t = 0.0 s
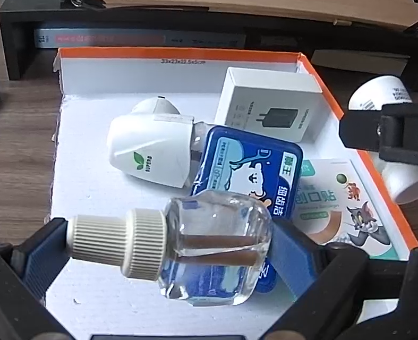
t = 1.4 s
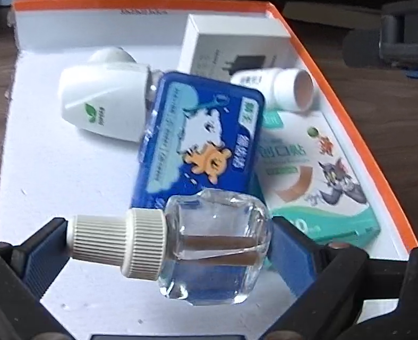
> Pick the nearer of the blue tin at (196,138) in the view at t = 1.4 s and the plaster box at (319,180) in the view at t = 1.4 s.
the blue tin
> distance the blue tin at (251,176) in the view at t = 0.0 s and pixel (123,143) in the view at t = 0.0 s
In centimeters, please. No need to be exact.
about 9 cm
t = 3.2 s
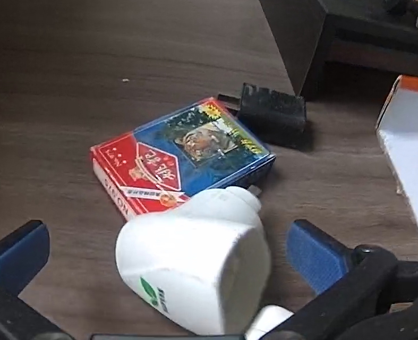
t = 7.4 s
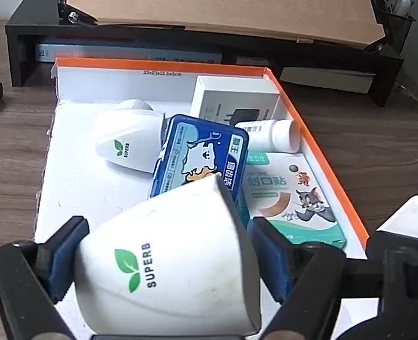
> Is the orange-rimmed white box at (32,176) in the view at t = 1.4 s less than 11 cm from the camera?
no
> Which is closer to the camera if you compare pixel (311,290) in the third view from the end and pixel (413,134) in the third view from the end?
pixel (311,290) in the third view from the end
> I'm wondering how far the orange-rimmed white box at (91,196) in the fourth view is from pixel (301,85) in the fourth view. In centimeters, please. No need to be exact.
about 33 cm
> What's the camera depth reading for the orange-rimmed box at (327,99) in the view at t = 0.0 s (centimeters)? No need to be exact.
about 33 cm
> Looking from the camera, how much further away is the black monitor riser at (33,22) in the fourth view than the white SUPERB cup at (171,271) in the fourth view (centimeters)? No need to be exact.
about 26 cm
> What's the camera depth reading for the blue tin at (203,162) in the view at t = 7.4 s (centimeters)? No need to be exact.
about 27 cm
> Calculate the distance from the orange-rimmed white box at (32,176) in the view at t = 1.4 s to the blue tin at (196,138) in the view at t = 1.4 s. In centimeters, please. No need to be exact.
about 11 cm
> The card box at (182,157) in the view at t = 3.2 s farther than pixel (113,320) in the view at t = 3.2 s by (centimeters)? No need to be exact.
about 5 cm
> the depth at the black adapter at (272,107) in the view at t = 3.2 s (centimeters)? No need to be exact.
about 25 cm
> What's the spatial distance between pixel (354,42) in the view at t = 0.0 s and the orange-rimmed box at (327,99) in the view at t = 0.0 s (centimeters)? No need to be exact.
about 14 cm
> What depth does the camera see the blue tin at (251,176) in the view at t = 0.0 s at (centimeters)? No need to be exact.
about 23 cm
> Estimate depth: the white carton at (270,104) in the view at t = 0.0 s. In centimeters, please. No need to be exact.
about 31 cm
